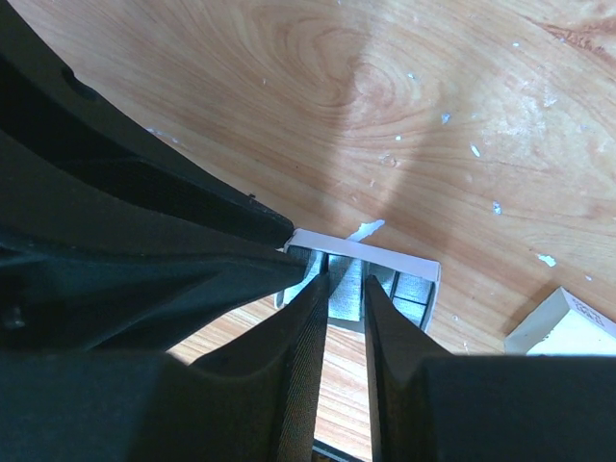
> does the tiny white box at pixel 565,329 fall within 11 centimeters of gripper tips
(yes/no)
Yes
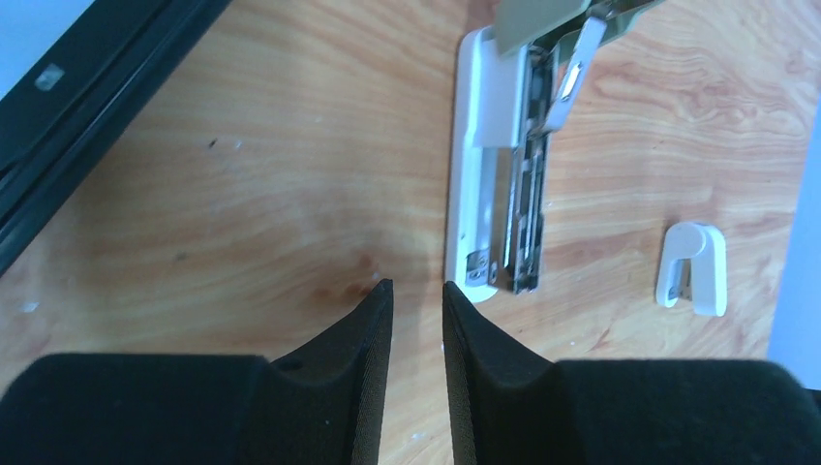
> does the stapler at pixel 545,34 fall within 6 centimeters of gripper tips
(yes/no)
No
